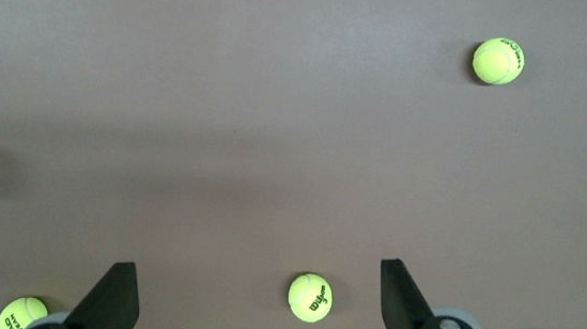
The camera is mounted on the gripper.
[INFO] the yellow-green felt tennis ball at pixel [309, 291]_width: 2.6in
